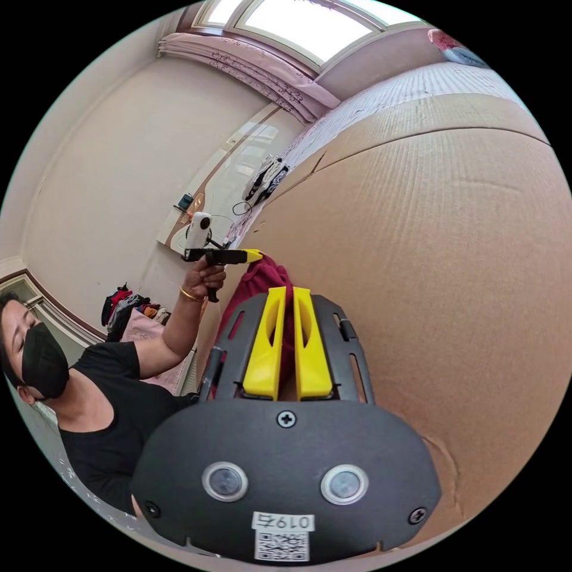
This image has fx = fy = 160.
Work out how much farther the point at (248, 174) lies from the camera than the point at (339, 159) does. Tell me briefly.
Just about 138.5 cm.
Depth reading at the point at (377, 318)? Answer in a sentence.
The camera is 17.9 cm from the point at (377, 318).
How far is the point at (367, 347) from where the picture was taken? Tell me briefly.
About 17.2 cm from the camera.
For this image, is the point at (305, 221) less than 80 cm away from the camera? Reply YES or NO.
YES
